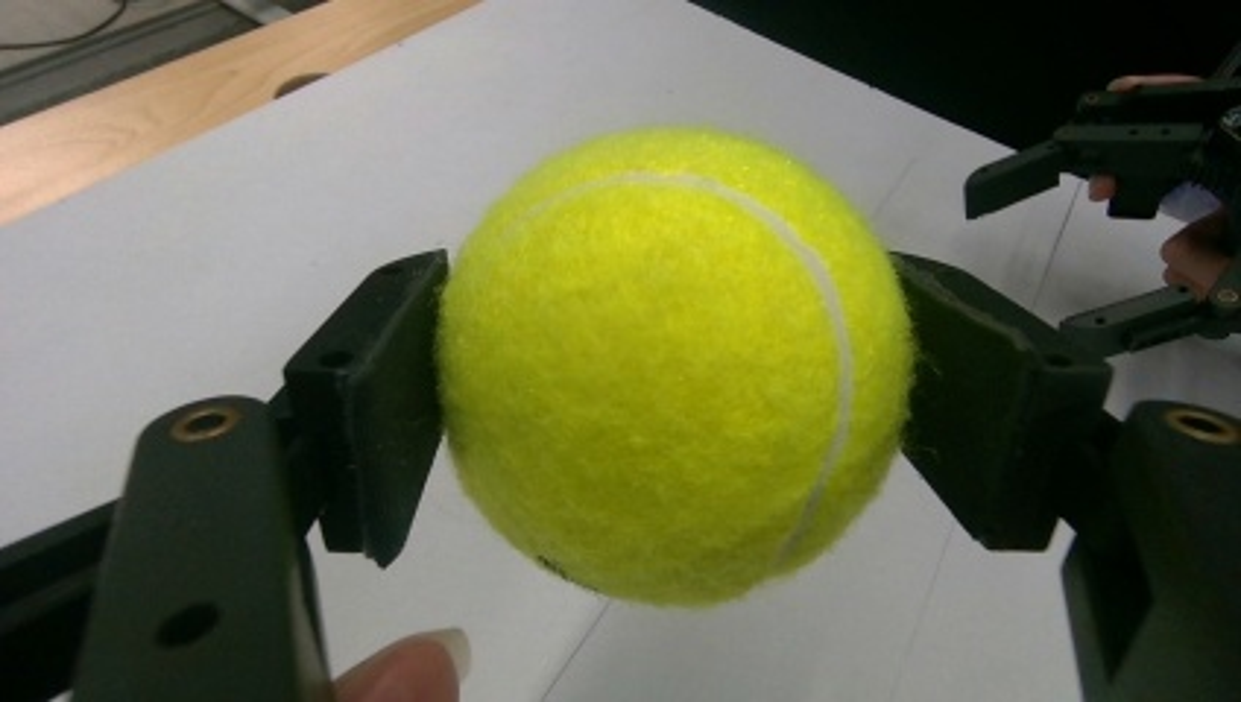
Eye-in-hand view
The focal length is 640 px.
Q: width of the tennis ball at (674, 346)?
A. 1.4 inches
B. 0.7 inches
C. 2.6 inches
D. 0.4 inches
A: C
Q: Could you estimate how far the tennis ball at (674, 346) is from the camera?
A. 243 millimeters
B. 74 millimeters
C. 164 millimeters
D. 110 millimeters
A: B
